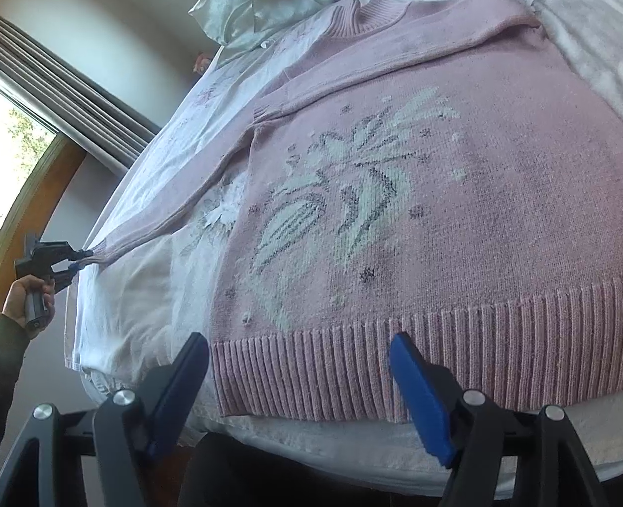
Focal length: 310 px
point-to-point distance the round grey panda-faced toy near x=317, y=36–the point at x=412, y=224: no round grey panda-faced toy in this image
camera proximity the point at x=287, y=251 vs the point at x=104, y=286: the point at x=287, y=251
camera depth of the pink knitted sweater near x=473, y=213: 19.4 cm
